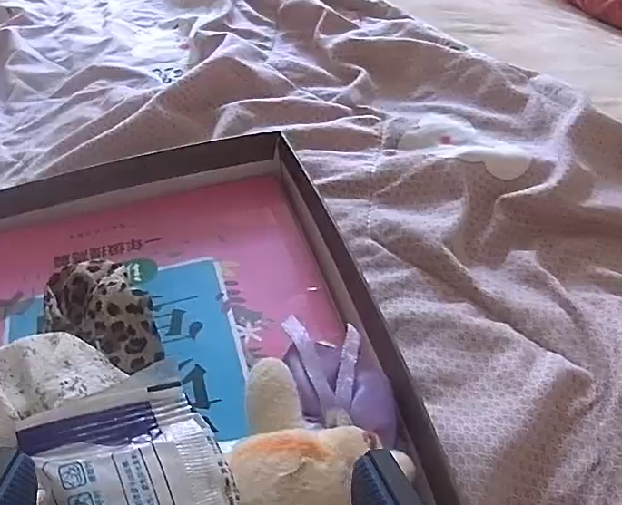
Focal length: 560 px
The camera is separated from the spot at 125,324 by 20.5cm.
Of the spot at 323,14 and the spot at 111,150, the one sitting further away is the spot at 323,14.
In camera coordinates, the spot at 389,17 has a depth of 54.5cm.
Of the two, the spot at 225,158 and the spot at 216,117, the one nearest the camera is the spot at 225,158.
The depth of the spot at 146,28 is 57.6cm.
